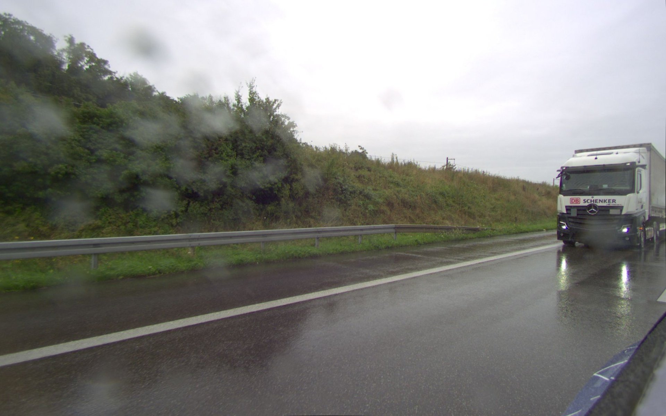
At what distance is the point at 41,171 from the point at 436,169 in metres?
28.1

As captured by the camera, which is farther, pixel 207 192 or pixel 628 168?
pixel 628 168

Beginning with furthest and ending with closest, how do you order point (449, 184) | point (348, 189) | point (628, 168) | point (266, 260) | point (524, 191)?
point (524, 191) → point (449, 184) → point (348, 189) → point (628, 168) → point (266, 260)

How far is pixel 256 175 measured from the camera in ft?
43.7

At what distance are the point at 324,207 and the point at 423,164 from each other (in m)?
16.9

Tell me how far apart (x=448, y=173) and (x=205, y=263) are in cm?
2651

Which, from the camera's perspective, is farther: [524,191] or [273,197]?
[524,191]

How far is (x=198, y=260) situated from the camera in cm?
828

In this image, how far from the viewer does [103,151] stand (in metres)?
10.2

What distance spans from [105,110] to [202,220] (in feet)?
14.2

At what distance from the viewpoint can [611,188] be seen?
1248 cm

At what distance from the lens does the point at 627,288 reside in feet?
39.2

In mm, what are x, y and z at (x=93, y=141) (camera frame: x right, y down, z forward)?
(-6989, -1786, 10226)

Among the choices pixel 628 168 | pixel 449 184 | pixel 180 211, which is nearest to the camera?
pixel 180 211

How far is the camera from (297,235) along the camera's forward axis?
10.5m

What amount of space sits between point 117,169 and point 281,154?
6037 millimetres

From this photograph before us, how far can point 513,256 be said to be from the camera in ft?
33.7

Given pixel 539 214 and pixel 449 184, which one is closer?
pixel 449 184

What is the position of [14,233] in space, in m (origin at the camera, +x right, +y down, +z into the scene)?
(-7.90, 0.72, 8.65)

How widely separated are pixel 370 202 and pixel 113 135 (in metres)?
12.2

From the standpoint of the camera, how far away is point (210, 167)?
496 inches

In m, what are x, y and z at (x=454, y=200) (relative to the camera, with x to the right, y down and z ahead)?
(9.23, -0.24, 25.27)

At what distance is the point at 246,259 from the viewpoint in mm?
8882
